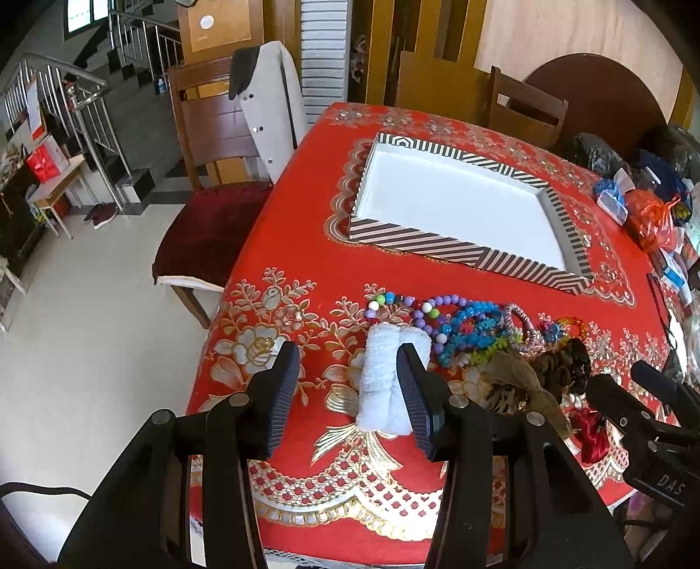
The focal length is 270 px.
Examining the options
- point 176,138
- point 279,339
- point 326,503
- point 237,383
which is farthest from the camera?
point 176,138

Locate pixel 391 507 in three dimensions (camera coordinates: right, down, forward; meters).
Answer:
(0.034, 0.169, 0.154)

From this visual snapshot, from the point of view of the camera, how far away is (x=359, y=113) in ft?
1.76

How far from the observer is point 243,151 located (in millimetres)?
804

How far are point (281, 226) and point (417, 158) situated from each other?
0.26m

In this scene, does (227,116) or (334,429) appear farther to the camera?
(227,116)

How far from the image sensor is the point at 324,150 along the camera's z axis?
417mm

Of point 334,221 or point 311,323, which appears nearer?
point 311,323

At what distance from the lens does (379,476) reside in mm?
169

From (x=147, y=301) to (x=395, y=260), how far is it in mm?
1312

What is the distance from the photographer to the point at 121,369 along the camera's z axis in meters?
0.87

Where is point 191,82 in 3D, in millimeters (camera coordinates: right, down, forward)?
(-510, -671, 585)

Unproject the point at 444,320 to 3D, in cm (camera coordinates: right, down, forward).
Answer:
(8.7, 3.0, 22.9)

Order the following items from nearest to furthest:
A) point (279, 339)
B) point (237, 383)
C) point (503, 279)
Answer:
point (237, 383) → point (279, 339) → point (503, 279)

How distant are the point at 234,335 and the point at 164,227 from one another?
1582 millimetres

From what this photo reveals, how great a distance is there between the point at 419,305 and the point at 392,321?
1.22 inches

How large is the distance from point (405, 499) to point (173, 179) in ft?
7.39

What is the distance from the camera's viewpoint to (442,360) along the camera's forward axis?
214 millimetres

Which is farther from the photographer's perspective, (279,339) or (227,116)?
(227,116)

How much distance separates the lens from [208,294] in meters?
1.07

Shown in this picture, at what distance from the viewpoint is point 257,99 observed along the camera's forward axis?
0.67 metres

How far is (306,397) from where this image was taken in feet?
0.67

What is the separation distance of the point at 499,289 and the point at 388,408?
0.633ft
